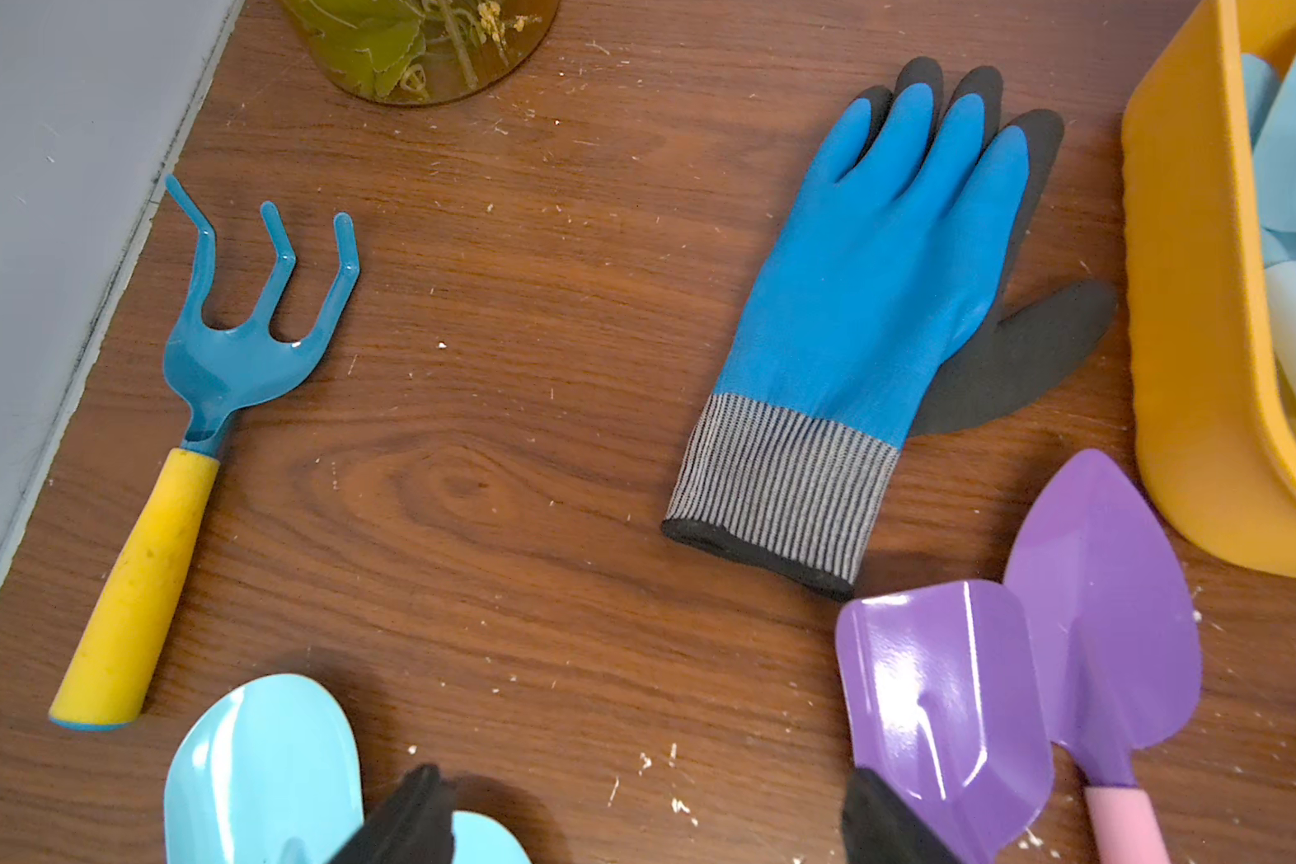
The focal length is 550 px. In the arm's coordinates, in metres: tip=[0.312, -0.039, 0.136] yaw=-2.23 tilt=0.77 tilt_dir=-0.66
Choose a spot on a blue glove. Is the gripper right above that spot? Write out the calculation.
Blue glove: pixel (875, 293)
Where the gripper would land: (636, 697)
Offset right in the image ≈ 0.103 m
Offset up in the image ≈ 0.152 m
Image right, in the arm's axes = (cos(yaw), sin(yaw)) = (cos(-2.23), sin(-2.23)) = (-0.612, -0.790)
Image up, in the arm's axes = (-sin(yaw), cos(yaw)) = (0.790, -0.612)
Move = offset right × image right + offset up × image up = 0.103 × (-0.612, -0.790) + 0.152 × (0.790, -0.612) = (0.057, -0.174) m
New position = tip + move = (0.312, -0.039) + (0.057, -0.174) = (0.369, -0.213) m
Length of the move = √(0.057² + (-0.174)²) = 0.183 m
Lined up (within 0.02 m)? 0.183 ≥ 0.02, so no
